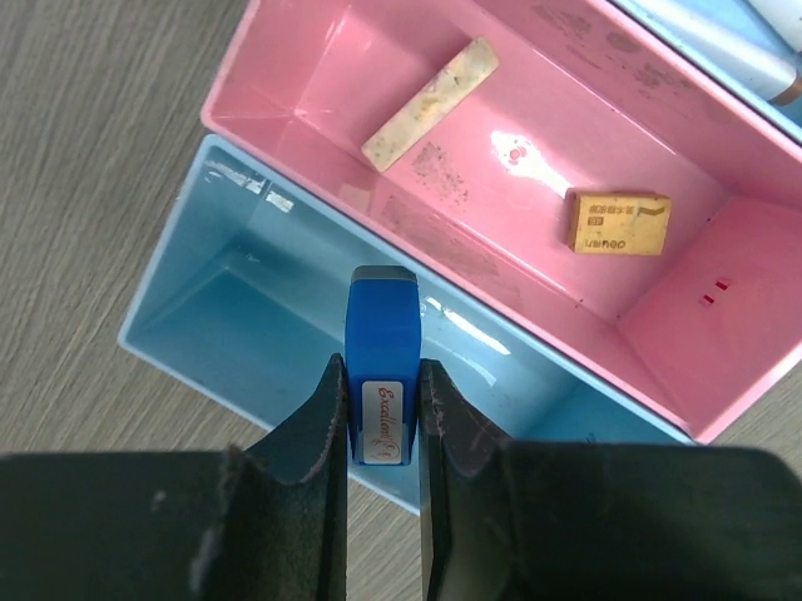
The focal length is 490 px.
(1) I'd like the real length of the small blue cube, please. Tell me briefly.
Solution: Probably 0.054 m.
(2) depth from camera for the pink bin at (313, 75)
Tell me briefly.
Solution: It's about 0.181 m away.
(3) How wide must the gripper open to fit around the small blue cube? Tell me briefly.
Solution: Maybe 0.018 m.
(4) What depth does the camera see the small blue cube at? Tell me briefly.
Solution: Roughly 0.117 m from the viewpoint.
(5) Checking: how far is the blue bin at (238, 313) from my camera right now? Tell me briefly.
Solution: Roughly 0.192 m.
